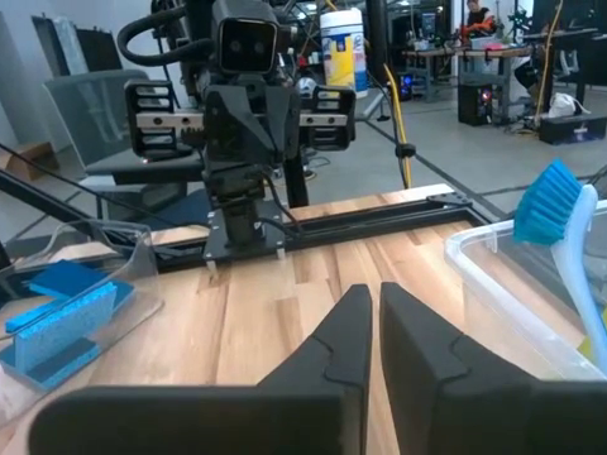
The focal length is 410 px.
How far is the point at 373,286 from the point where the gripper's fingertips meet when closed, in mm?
430

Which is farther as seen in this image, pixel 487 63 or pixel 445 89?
pixel 445 89

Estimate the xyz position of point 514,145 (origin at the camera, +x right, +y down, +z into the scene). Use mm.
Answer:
(2021, -782, 3761)

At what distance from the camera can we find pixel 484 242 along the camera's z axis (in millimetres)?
307

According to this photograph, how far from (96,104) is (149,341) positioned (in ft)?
4.735

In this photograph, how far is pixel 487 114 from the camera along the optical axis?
457.8 centimetres

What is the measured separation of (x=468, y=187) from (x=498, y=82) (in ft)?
6.942

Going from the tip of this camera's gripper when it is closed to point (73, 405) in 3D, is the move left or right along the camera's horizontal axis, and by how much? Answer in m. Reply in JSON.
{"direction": "left", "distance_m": 0.039}

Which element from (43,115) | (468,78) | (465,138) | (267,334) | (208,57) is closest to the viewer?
(208,57)

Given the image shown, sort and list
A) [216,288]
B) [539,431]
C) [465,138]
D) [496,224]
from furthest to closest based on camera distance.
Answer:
[465,138], [216,288], [496,224], [539,431]

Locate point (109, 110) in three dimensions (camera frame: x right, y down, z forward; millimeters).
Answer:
(-766, -465, 1689)

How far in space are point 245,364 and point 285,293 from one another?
13.1 cm

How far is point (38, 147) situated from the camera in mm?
5162

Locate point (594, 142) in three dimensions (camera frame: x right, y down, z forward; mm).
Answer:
(2626, -770, 3459)

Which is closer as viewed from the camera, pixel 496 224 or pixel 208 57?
pixel 496 224

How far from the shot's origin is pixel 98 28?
208.30 inches

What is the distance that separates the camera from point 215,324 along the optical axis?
50.8cm

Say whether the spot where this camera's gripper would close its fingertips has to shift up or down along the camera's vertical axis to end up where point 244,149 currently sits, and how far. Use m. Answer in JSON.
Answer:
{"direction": "up", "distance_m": 0.077}

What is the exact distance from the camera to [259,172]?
1.972 feet

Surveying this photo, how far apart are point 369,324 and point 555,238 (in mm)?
257

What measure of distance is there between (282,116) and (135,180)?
91.1 centimetres

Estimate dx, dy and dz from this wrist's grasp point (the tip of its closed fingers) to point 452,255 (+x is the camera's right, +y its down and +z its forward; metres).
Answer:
(0.087, 0.001, 0.177)

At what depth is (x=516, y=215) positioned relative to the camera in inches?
11.80

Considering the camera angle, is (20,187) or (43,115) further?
(43,115)

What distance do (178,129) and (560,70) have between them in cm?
482.7

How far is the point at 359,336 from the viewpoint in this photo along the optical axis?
7.2 centimetres

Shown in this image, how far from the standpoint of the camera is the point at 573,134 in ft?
11.773
